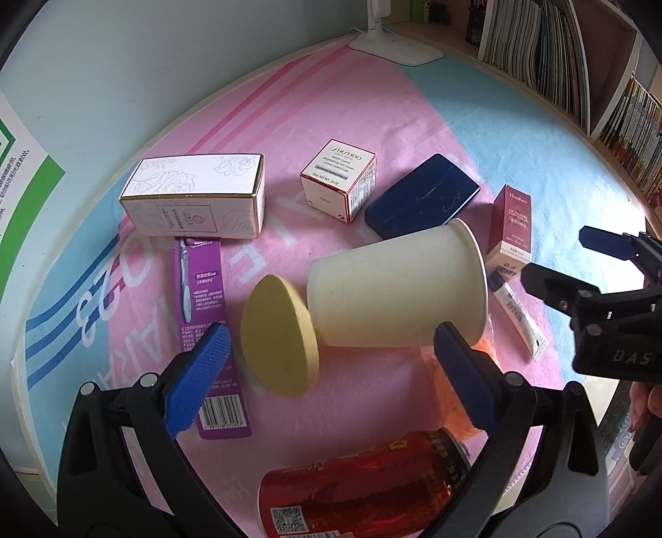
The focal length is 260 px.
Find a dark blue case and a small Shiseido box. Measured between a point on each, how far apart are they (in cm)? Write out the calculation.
Dark blue case: at (422, 199), depth: about 17.9 cm
Small Shiseido box: at (339, 178), depth: about 16.7 cm
Offset in the image plane: about 6.3 cm
Depth offset = 17.9 - 16.7 = 1.2 cm
Total distance = sqrt(offset in the image plane^2 + depth offset^2) = sqrt(6.3^2 + 1.2^2) = 6.4 cm
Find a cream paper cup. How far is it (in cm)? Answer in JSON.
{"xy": [397, 290], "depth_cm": 11.6}
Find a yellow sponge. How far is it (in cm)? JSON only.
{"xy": [279, 335], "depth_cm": 13.3}
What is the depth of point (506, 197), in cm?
16.2
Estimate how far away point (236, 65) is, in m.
0.327
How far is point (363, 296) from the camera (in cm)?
11.9
